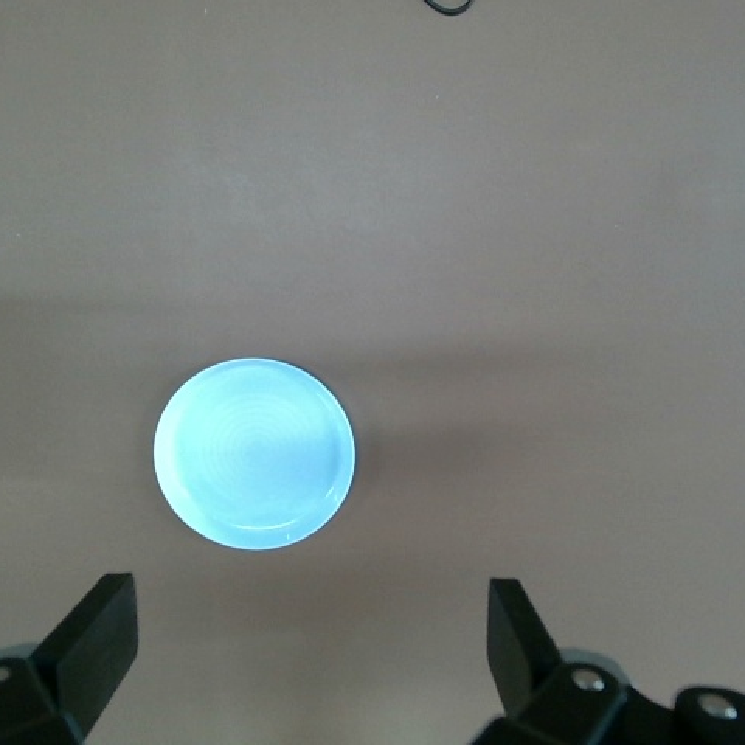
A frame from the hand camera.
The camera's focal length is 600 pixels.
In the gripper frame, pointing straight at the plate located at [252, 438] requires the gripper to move down.
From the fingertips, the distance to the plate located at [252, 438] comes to 0.416 m.
